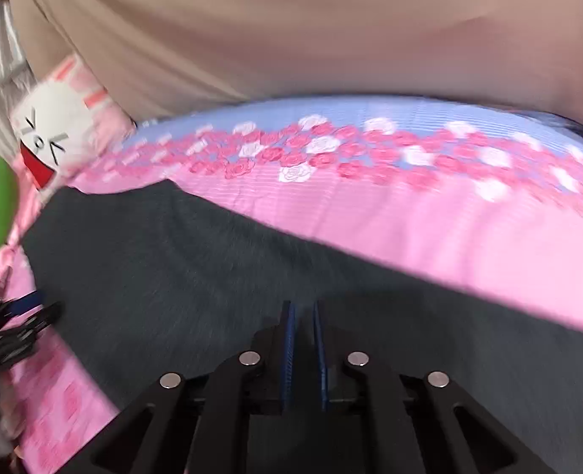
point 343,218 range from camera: 0.197 metres
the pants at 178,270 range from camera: 0.196 metres
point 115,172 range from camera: 0.403 metres
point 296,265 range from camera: 0.173 metres
